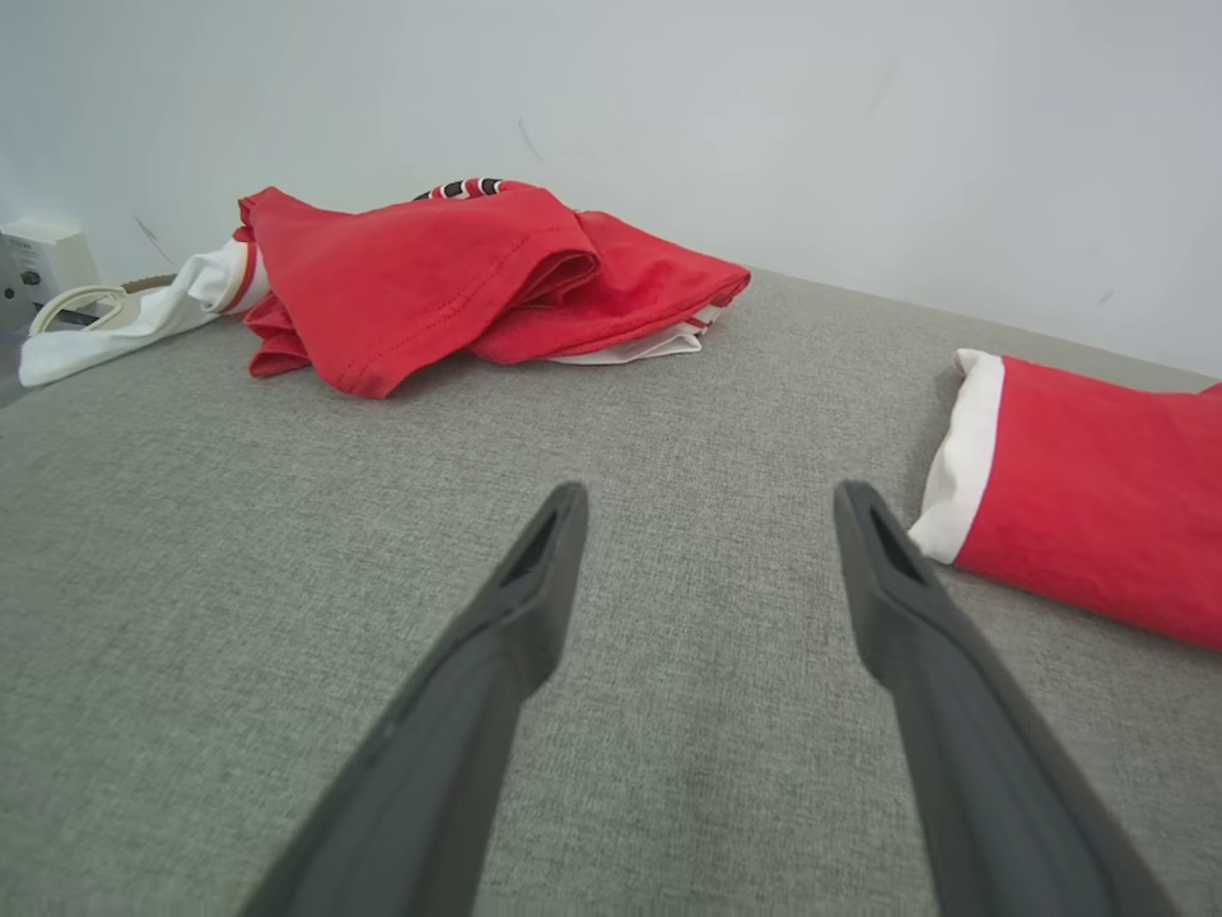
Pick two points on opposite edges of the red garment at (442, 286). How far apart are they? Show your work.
True size ≈ 19.6 cm
Endpoints: (269, 295), (745, 271)
Size in the image = √((745 - 269)² + (295 - 271)²) = 477 px
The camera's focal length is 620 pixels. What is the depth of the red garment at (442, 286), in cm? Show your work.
Depth = focal length · true size / size in the image = 620 · 19.6 / 477 = 25.5 cm
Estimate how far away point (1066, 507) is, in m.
0.20
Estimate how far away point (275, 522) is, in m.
0.19
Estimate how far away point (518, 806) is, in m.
0.14
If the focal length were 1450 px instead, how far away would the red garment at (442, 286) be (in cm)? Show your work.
Depth = focal length · true size / size in the image = 1450 · 19.6 / 477 = 59.6 cm
